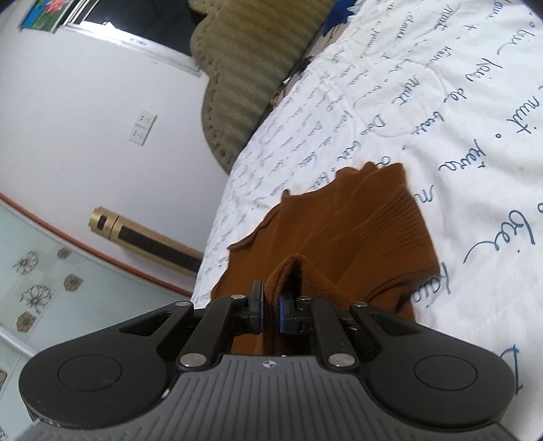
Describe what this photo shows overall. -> A tilted view of a bedroom shows a bed with a patterned sheet and a piece of clothing lying on it. A dark two-fingered gripper fills the bottom of the view. Behind the bed are a plain wall and part of a tiled floor with a flower-like pattern.
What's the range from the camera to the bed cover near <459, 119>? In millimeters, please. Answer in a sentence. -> The depth of the bed cover near <459, 119> is 146 millimetres.
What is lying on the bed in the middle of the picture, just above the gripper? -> It is a brown piece of clothing.
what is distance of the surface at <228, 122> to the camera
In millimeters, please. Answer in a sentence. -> The surface at <228, 122> has a depth from the camera of 1147 millimetres.
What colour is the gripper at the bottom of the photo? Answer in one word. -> Black
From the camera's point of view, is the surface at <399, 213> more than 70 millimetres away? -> Yes
